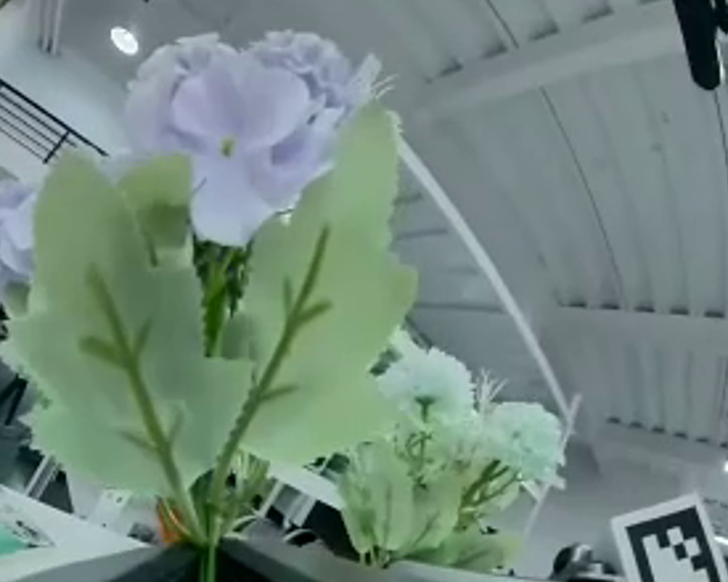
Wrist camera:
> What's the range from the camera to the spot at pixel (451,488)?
~9.4 inches
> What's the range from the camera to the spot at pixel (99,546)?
~16.9 inches
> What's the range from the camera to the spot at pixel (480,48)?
~70.3 inches
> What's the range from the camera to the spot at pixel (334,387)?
~3.9 inches
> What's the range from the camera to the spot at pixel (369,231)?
~3.9 inches
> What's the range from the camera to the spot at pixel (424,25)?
~69.9 inches
